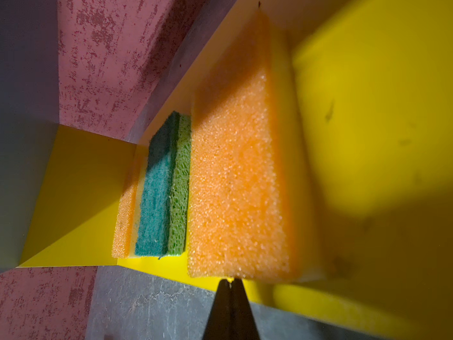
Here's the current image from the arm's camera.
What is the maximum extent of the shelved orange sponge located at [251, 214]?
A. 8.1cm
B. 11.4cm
B
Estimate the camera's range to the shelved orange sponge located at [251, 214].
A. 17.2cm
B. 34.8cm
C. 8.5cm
C
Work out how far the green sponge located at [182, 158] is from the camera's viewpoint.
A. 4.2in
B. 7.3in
B
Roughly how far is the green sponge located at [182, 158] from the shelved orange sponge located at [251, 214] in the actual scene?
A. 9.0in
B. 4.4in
B
